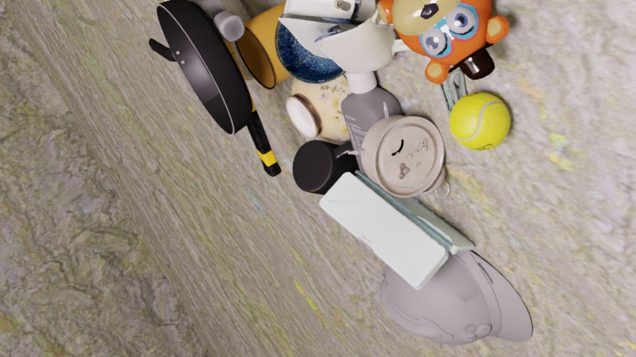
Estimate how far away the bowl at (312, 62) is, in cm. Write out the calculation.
Endpoints: (278, 24), (354, 25)
Actual span ~ 10.0 cm
Apparent span = sqrt((354 - 278)**2 + (25 - 24)**2) = 76 px
Focal length ~ 780 px
Distance from the camera = focal length * actual span / apparent span = 780 * 10.0 / 76 = 102.6 cm
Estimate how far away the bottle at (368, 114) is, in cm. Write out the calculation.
Endpoints: (373, 72), (359, 167)
Actual span ~ 13.2 cm
Apparent span = sqrt((373 - 359)**2 + (167 - 72)**2) = 96 px
Distance from the camera = focal length * actual span / apparent span = 780 * 13.2 / 96 = 107.2 cm
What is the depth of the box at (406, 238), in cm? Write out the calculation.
Endpoints: (341, 175), (443, 265)
Actual span ~ 18.9 cm
Apparent span = sqrt((443 - 341)**2 + (265 - 175)**2) = 136 px
Distance from the camera = focal length * actual span / apparent span = 780 * 18.9 / 136 = 108.4 cm
